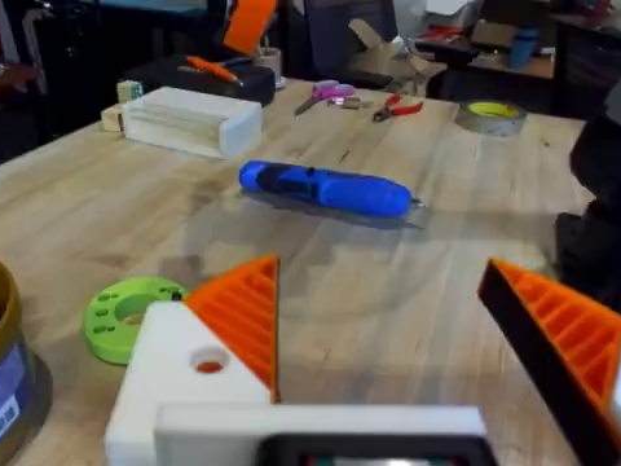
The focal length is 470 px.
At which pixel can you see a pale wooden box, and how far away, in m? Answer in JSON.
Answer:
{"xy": [185, 119], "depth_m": 0.681}

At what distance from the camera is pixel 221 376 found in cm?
14.6

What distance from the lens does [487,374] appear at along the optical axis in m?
0.372

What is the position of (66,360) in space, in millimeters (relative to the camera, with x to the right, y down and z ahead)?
(-189, 99, 349)

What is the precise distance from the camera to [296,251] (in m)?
0.490

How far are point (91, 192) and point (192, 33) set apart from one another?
5.466 ft

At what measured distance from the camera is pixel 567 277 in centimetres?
47.4

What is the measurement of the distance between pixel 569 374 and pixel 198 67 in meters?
0.827

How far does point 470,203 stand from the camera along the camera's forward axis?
597 mm

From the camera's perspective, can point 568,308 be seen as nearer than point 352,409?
No

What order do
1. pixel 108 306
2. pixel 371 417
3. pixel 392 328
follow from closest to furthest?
pixel 371 417 < pixel 108 306 < pixel 392 328

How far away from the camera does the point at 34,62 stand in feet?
7.276

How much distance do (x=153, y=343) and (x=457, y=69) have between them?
3095mm

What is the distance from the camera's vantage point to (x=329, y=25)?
1901 mm

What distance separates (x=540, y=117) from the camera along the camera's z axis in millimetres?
887

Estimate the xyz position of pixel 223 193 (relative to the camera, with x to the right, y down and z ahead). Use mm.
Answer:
(-110, -50, 586)

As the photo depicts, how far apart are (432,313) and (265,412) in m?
0.344

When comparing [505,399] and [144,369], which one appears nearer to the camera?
[144,369]
